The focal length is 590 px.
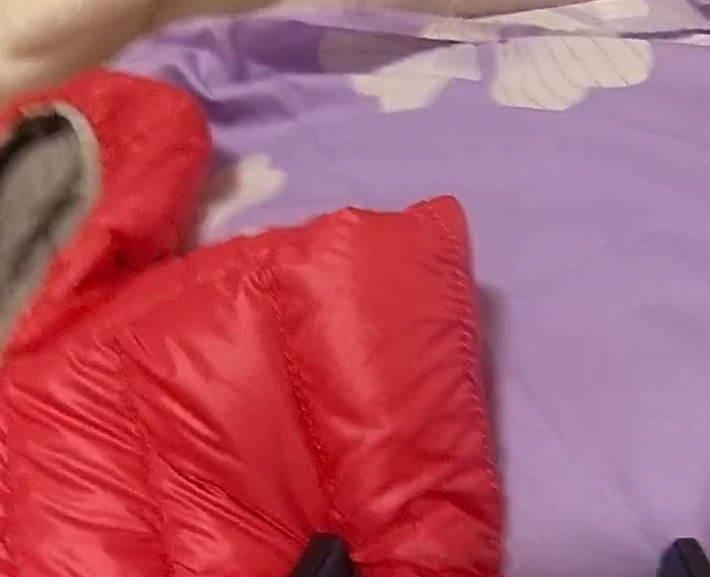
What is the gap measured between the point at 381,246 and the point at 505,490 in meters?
0.07

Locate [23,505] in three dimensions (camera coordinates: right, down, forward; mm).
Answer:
(-94, 51, 138)

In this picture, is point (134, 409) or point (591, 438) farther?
point (134, 409)

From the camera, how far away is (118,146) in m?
0.29

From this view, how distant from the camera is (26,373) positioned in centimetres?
18.7

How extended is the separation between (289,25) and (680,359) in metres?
0.30

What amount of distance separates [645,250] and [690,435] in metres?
0.07

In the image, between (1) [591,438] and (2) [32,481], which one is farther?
(2) [32,481]

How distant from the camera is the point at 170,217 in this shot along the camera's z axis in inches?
9.76

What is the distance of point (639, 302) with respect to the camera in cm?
14.6

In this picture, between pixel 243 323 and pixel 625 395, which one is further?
pixel 243 323

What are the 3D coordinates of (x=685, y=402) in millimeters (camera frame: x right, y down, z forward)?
(74, 24, 118)

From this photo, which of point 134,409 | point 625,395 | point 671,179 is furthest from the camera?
point 671,179

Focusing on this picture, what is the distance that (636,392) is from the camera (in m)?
0.12

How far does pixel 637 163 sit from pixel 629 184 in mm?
15

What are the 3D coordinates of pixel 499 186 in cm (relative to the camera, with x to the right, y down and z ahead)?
(5.1, -3.8, 21.3)

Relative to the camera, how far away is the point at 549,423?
12.8 centimetres

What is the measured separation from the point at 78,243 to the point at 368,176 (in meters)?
0.13

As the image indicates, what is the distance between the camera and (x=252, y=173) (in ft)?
1.00

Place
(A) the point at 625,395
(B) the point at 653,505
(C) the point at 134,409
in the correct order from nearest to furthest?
1. (B) the point at 653,505
2. (A) the point at 625,395
3. (C) the point at 134,409

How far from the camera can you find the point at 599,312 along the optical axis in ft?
0.49

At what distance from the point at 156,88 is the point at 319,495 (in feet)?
0.90

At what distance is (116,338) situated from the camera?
0.17m
